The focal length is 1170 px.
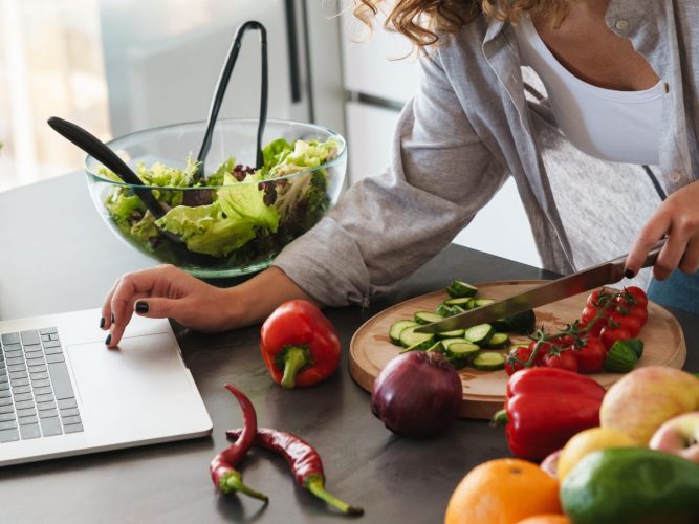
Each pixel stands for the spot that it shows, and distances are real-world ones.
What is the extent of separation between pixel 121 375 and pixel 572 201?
76 centimetres

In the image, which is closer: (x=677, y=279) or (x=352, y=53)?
(x=677, y=279)

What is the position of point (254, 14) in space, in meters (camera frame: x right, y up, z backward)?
(-0.28, 0.73, -3.48)

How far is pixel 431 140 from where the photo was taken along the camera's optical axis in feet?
5.02

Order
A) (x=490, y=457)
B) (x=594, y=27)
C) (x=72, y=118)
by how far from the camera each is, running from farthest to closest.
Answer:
(x=72, y=118) → (x=594, y=27) → (x=490, y=457)

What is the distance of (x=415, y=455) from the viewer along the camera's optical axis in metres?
1.07

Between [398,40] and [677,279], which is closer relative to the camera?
[677,279]

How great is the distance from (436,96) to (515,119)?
0.36 feet

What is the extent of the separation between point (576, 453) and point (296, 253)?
2.42 ft

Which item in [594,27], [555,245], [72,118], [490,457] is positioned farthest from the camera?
[72,118]

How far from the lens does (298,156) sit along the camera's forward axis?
1.60 metres

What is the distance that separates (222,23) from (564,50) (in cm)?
208

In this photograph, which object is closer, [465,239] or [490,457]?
[490,457]

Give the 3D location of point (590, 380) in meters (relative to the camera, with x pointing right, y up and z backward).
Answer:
(0.21, -0.10, -1.01)

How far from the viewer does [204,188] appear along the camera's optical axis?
147cm

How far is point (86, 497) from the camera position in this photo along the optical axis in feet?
3.45

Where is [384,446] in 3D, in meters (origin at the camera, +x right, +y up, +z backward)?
(0.03, -0.17, -1.10)

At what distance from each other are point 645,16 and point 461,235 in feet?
6.73

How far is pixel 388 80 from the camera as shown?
3.47 meters

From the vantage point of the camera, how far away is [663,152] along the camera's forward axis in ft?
4.48

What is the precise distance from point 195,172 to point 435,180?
1.06 ft

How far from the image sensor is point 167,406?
3.92 feet

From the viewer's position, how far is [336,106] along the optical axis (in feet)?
12.0
